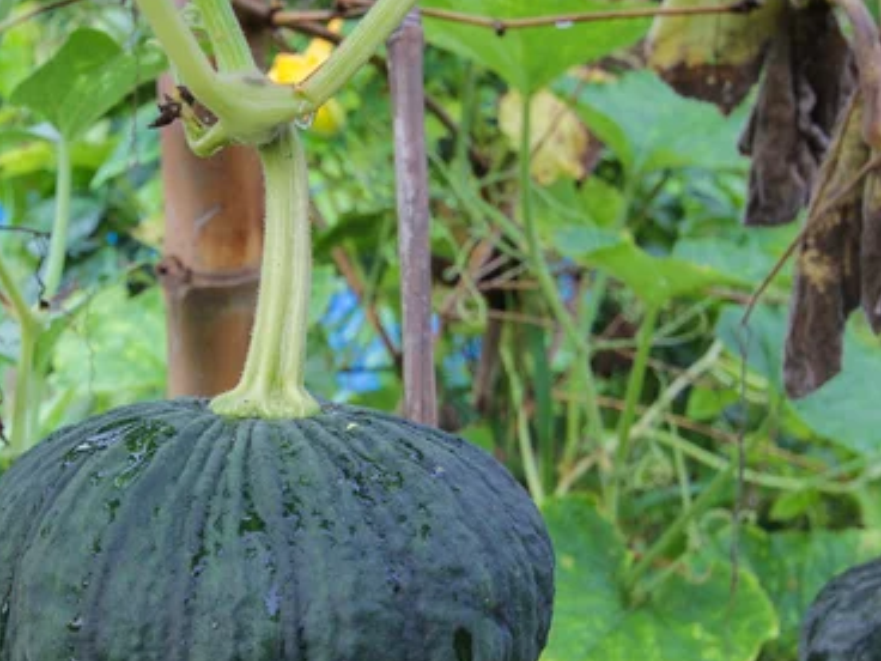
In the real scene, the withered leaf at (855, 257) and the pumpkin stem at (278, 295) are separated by 327 millimeters, point to point.
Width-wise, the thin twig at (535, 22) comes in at 4 millimeters.
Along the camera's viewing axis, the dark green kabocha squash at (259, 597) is 551 millimeters out.
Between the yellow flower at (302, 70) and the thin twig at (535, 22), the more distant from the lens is the yellow flower.
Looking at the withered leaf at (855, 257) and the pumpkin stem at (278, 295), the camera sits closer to the pumpkin stem.
